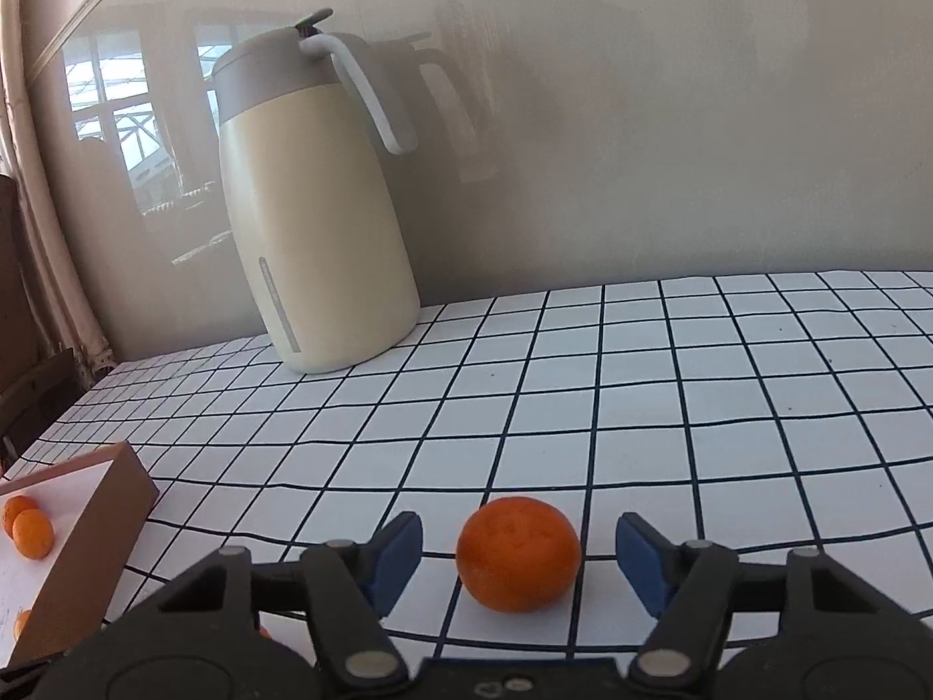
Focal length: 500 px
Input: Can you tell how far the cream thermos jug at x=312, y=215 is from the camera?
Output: Its depth is about 0.31 meters.
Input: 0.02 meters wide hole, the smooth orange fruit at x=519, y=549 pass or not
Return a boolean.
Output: False
